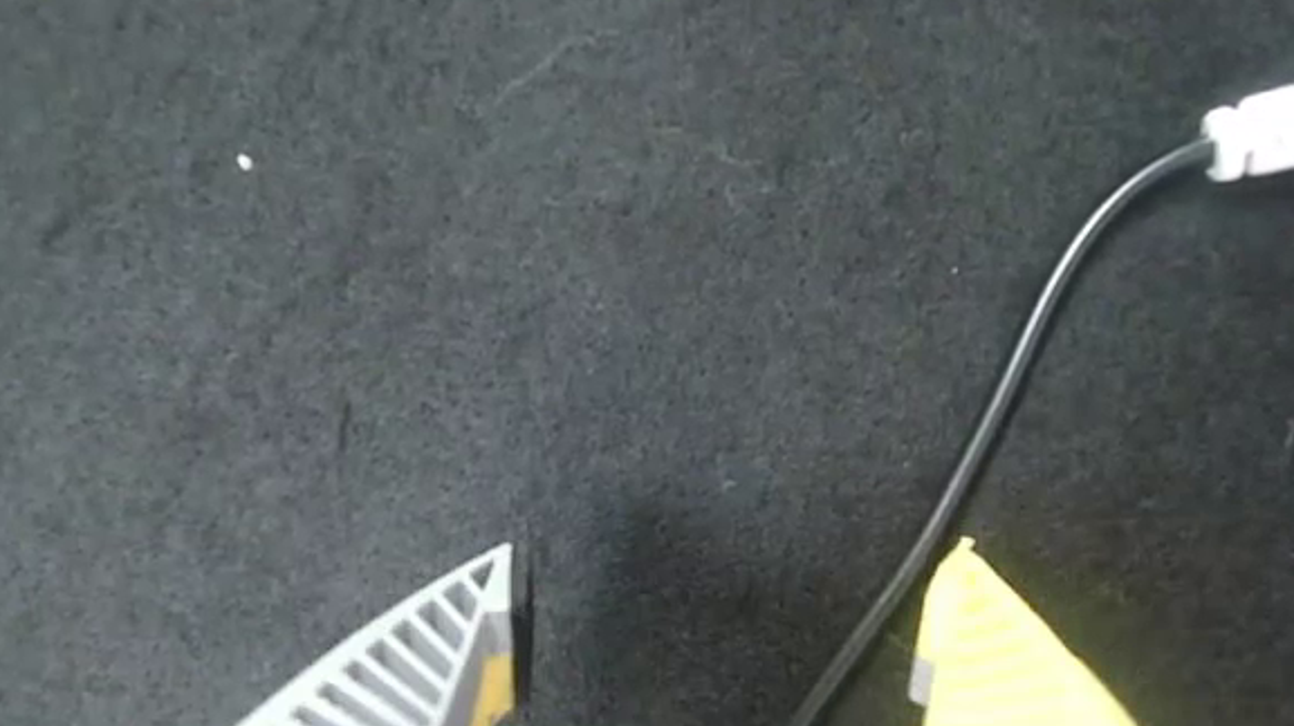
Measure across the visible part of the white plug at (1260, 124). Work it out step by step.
Real span ~ 1.0 cm
Opposite edges: (1255, 95), (1271, 174)
Span in pixels = sqrt((1271 - 1255)**2 + (174 - 95)**2) = 81 px
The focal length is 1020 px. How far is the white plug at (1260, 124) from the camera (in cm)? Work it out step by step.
Distance from the camera = focal length * real span / span in pixels = 1020 * 1.0 / 81 = 12.6 cm
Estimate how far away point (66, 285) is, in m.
0.151
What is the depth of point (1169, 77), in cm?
13.3
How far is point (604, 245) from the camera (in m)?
0.141
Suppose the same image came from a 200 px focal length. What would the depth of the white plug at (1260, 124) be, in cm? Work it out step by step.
Distance from the camera = focal length * real span / span in pixels = 200 * 1.0 / 81 = 2.5 cm
